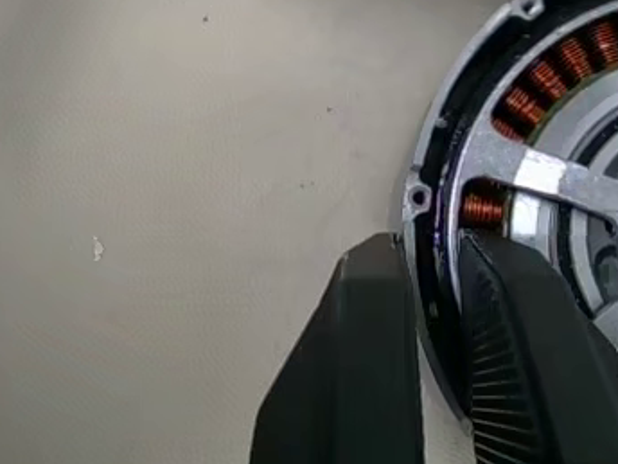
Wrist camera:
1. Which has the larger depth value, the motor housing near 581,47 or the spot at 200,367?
The spot at 200,367.
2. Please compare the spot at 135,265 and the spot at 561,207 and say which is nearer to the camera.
The spot at 561,207.
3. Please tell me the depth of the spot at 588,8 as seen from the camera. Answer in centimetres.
10.6 centimetres.
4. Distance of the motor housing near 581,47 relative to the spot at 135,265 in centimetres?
8.5 centimetres.
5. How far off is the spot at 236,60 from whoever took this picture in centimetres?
13.5 centimetres.
